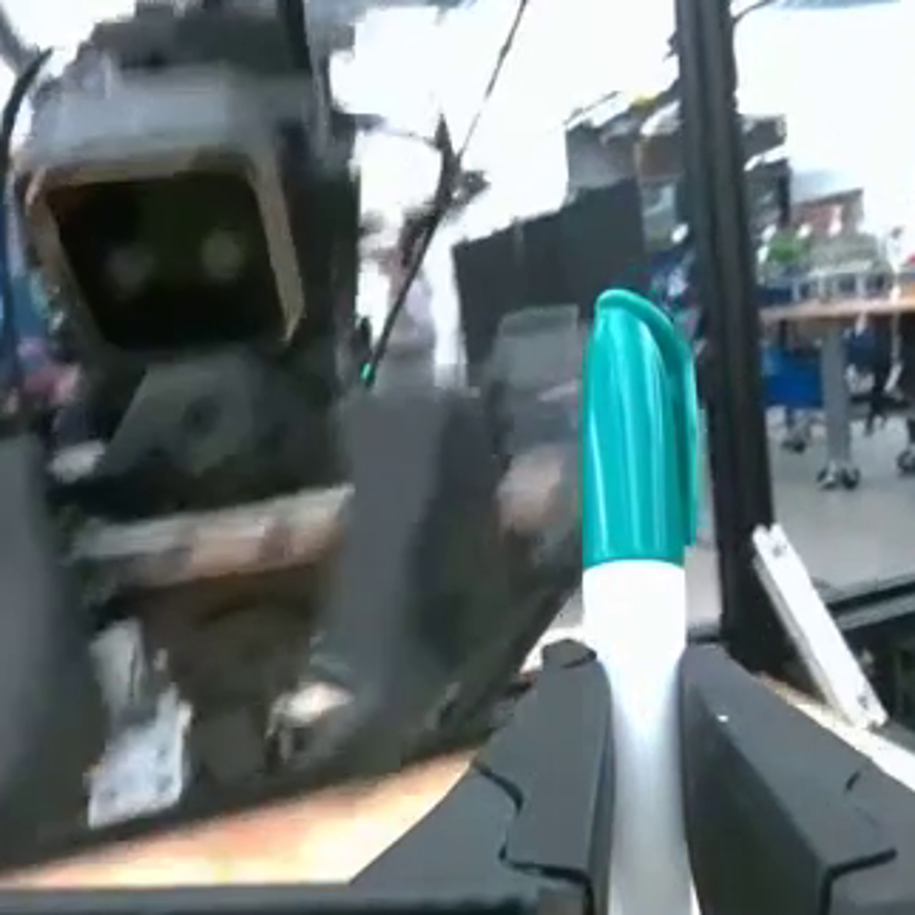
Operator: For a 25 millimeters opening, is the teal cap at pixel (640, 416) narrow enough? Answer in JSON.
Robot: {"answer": true}
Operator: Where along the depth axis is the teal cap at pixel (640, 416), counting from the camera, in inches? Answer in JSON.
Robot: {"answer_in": 4.4}
